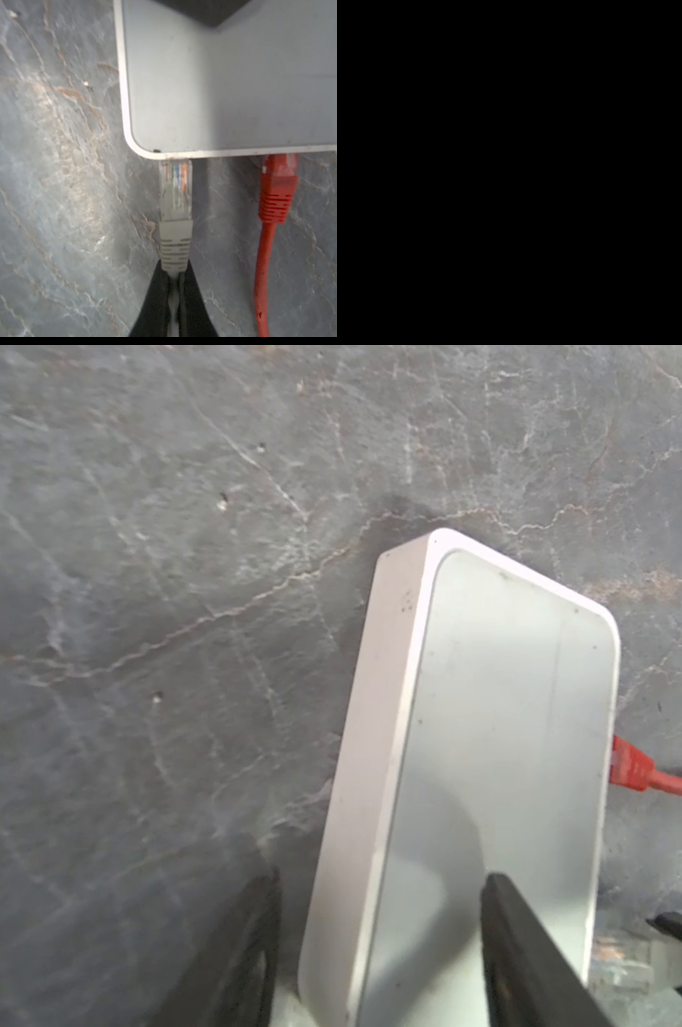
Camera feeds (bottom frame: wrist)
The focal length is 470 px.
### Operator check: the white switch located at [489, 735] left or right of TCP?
right

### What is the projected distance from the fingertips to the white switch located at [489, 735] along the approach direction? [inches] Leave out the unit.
0.9

